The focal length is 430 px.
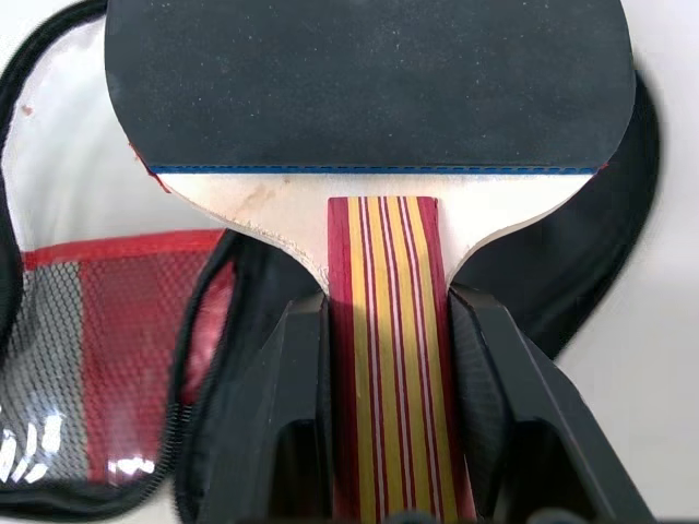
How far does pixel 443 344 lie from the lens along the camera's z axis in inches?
3.14

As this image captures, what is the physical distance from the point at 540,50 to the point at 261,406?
110 mm

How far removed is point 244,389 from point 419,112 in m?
0.076

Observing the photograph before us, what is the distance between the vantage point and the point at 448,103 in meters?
0.106

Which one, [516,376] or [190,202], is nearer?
[516,376]

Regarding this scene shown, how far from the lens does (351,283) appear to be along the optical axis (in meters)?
0.087

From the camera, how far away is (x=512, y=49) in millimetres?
110

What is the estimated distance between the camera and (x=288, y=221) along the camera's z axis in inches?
3.90

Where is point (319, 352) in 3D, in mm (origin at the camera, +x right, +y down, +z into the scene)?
(-4, 14, 69)

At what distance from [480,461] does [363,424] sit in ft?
0.064

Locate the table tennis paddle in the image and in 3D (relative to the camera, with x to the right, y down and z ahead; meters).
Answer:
(371,98), at (0.007, -0.040, 0.106)

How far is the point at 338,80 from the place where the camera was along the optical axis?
0.107 metres

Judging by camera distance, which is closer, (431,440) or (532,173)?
(431,440)

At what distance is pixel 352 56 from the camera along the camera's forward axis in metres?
0.109

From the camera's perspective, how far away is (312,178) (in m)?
0.102

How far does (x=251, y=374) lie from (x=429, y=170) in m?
0.063

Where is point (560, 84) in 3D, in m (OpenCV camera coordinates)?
(0.057, -0.046, 0.110)
